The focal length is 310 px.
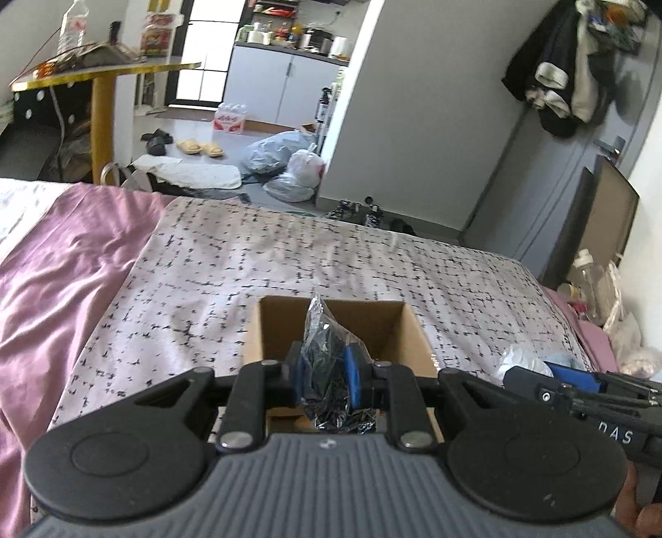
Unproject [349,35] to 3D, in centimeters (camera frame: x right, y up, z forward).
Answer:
(19.8, 218.9, 216.9)

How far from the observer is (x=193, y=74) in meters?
2.360

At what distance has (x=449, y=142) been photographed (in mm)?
1432

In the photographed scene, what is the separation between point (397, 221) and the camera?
166.1cm

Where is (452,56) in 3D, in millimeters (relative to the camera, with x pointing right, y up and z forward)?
(593, 1051, 1106)

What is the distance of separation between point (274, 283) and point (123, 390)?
0.843 feet

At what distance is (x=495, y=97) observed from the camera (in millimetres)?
1241

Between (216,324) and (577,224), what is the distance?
955 millimetres

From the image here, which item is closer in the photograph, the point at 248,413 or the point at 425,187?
the point at 248,413

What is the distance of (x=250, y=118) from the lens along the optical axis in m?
2.346

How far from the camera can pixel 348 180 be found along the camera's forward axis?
1.559 m

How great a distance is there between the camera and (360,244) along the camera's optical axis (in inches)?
23.10

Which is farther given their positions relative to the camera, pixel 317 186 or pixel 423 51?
pixel 317 186

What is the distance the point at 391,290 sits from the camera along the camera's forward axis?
0.507 meters

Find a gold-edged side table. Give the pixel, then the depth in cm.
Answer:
(108, 75), 40.8 cm

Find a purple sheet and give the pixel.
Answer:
(62,265)

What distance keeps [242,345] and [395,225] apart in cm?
142.7

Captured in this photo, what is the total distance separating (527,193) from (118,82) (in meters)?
2.134

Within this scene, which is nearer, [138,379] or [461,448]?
[461,448]

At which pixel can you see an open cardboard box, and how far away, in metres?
(385, 327), 0.335 metres
